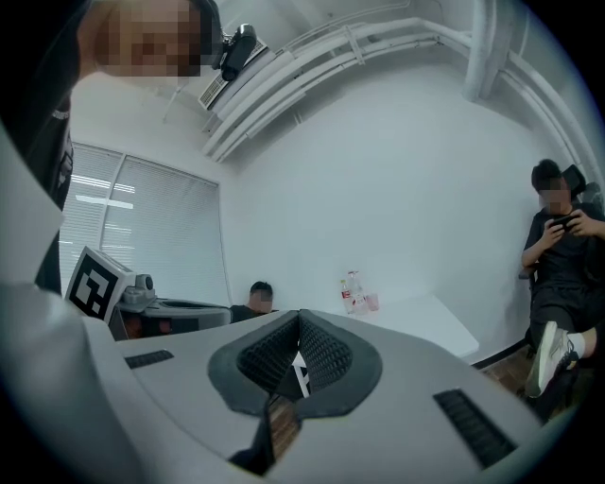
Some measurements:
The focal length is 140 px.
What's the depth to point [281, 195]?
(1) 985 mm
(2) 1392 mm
(2) 1392 mm
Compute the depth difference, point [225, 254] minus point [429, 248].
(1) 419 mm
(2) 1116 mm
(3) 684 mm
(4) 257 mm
(3) 684 mm
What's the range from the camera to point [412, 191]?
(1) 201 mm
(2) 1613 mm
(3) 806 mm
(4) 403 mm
(3) 806 mm
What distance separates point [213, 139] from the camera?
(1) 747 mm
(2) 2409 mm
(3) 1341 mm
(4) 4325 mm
(3) 1341 mm
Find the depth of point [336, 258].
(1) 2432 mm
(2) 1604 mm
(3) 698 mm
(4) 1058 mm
(4) 1058 mm
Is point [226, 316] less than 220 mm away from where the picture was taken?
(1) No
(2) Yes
(2) Yes
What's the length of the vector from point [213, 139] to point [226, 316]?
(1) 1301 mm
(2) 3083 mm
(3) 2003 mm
(3) 2003 mm
